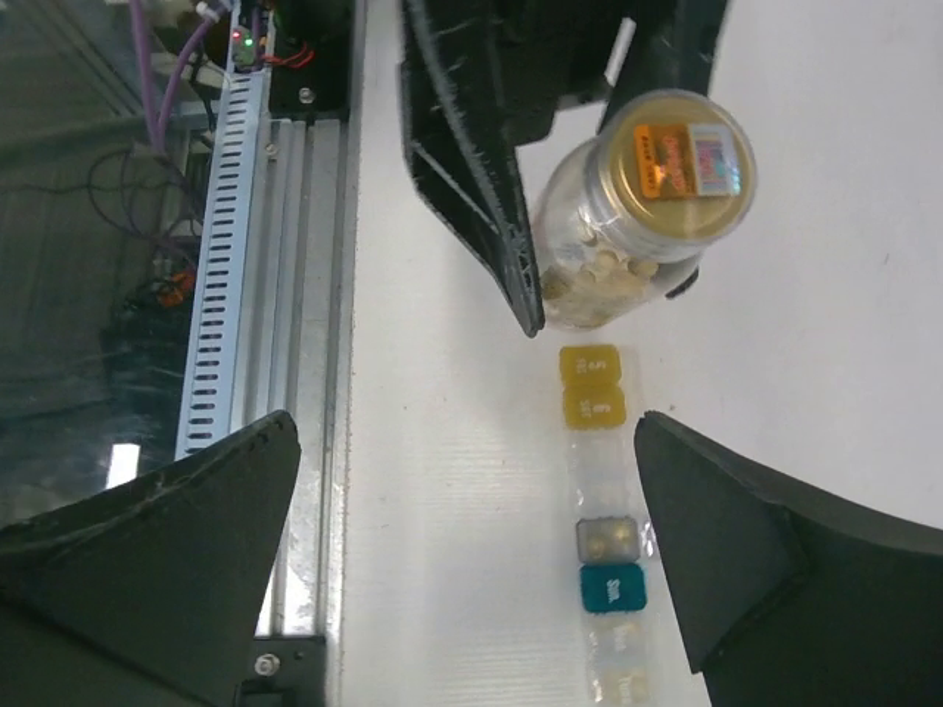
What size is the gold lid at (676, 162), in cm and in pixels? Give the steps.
True size ≈ 3.7 cm
Opposite edges: (621, 122), (744, 212)
Size in pixels = √((744 - 621)² + (212 - 122)²) = 152 px
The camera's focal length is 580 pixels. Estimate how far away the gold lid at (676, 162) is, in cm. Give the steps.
Depth = focal length × true size / size in pixels = 580 × 3.7 / 152 = 14.1 cm
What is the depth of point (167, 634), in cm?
8.5
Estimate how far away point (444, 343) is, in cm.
42.9
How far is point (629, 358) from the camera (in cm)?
42.1
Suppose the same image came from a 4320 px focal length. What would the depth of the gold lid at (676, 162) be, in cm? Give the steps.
Depth = focal length × true size / size in pixels = 4320 × 3.7 / 152 = 105.2 cm
